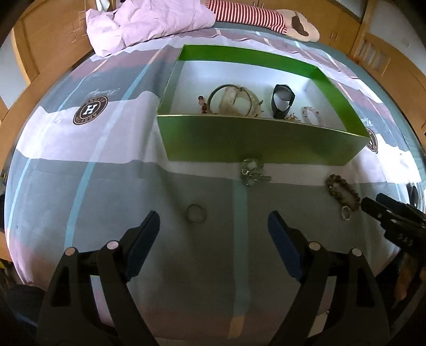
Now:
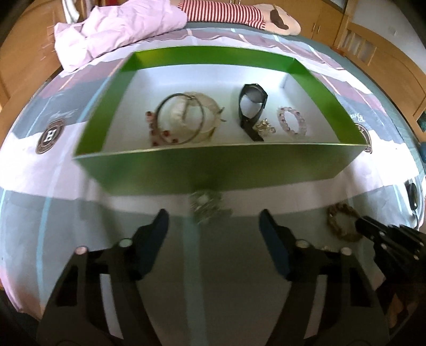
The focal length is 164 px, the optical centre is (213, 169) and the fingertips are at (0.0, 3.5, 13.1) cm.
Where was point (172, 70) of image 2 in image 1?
[211, 65]
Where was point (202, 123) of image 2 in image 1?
[249, 109]
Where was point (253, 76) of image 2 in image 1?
[279, 79]
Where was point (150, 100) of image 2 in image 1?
[196, 88]
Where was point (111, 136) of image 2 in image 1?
[172, 110]
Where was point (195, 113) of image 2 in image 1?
[242, 102]
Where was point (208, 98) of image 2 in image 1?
[250, 91]
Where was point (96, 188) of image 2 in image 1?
[155, 152]
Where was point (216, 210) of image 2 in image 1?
[260, 176]
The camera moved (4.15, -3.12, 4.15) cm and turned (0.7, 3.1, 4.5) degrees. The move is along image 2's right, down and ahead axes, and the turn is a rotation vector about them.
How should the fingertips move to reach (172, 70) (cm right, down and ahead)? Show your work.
In image 1: (211, 65)
Lens distortion: too large to triangulate
Estimated depth: about 22.3 cm
Right of the camera: about -6.5 cm
Down from the camera: about -15.9 cm
Offset = (right, down, depth) - fingertips = (-6.5, -15.9, 22.3) - (0.0, 3.5, 13.1) = (-6.5, -19.4, 9.2) cm
Would closing now pinch that exact spot? no
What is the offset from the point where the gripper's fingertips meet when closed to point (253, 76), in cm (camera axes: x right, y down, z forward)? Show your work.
In image 1: (279, 79)
Lens distortion: too large to triangulate
Estimated depth: about 24.9 cm
Right of the camera: about 7.1 cm
Down from the camera: about -16.2 cm
Offset = (right, down, depth) - fingertips = (7.1, -16.2, 24.9) - (0.0, 3.5, 13.1) = (7.1, -19.7, 11.8) cm
Would closing now pinch that exact spot? no
